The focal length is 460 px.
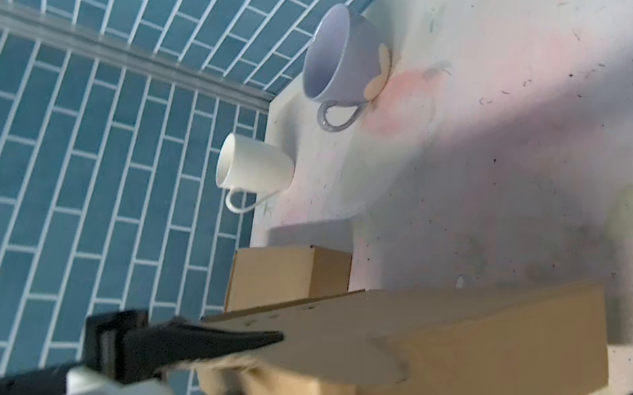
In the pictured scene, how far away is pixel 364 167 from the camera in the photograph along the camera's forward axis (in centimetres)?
59.3

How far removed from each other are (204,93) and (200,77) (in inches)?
1.34

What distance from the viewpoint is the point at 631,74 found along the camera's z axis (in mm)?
272

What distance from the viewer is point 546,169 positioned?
32.8 cm

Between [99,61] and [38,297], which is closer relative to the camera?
[38,297]

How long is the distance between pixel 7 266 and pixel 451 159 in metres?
0.698

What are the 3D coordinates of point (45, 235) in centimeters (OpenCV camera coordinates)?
(-39.7, 4.9, 85.7)

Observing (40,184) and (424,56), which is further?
(40,184)

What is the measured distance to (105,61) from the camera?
3.122 ft

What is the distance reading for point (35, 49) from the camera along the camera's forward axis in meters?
0.909

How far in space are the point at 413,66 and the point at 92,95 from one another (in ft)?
2.073

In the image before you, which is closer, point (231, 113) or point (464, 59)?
point (464, 59)

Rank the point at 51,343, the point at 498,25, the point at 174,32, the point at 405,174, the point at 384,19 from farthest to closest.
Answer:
the point at 174,32, the point at 51,343, the point at 384,19, the point at 405,174, the point at 498,25

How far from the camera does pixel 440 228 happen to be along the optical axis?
1.420 ft

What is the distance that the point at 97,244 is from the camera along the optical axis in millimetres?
885

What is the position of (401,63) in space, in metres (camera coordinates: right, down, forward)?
(0.109, -0.158, 0.561)

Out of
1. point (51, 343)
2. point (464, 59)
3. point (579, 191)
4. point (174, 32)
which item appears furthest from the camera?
point (174, 32)

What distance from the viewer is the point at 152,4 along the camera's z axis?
32.62 inches

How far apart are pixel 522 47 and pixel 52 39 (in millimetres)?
825

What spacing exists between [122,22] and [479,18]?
67.5 centimetres

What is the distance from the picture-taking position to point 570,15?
0.330 metres

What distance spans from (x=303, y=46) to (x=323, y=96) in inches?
13.63

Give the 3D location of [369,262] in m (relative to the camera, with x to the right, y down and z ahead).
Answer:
(0.066, 0.070, 0.536)
